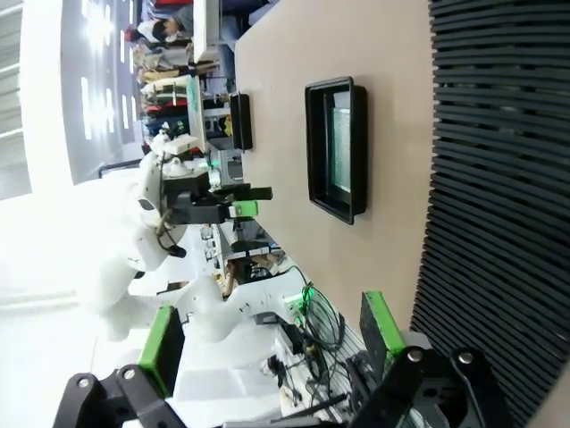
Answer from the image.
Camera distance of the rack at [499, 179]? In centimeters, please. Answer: 20.4
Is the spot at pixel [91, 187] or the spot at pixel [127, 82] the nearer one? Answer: spot at pixel [91, 187]
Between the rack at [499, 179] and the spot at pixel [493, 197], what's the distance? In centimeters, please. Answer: 1.5
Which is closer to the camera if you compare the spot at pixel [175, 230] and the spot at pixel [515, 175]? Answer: spot at pixel [515, 175]
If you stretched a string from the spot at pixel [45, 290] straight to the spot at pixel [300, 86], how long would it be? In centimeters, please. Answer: 480.0
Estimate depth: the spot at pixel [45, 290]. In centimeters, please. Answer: 362.1
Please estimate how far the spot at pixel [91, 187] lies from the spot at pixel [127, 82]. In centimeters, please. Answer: 463.6
